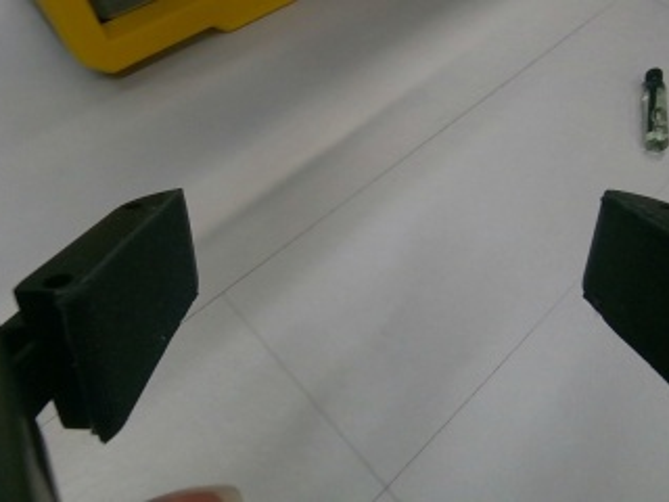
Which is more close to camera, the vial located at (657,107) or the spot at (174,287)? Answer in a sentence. Checking the vial located at (657,107) against the spot at (174,287), the one with less depth is the spot at (174,287).
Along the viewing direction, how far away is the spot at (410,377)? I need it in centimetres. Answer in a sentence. The camera sees the spot at (410,377) at a depth of 16.0 centimetres.
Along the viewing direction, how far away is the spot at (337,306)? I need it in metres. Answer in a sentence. In camera coordinates, the spot at (337,306) has a depth of 0.173 metres.
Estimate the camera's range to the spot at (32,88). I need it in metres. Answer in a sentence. The z-distance from the camera to the spot at (32,88) is 0.239 metres.
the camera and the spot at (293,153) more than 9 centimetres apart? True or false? True.
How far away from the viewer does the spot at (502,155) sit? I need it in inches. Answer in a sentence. From the viewpoint of this photo, the spot at (502,155) is 8.1 inches away.
